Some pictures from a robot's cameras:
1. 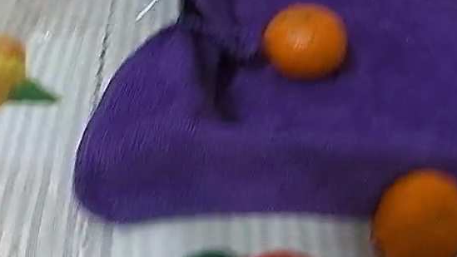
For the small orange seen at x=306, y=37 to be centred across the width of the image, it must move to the left.
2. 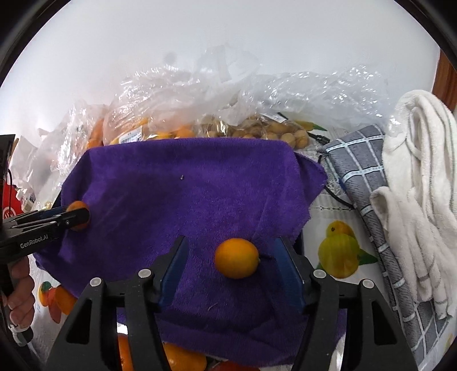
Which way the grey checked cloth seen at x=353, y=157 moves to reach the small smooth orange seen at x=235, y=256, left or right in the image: left.
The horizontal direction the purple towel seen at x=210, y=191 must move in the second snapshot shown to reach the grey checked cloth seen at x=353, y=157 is right.
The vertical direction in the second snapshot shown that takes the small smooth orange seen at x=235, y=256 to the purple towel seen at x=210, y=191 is up.
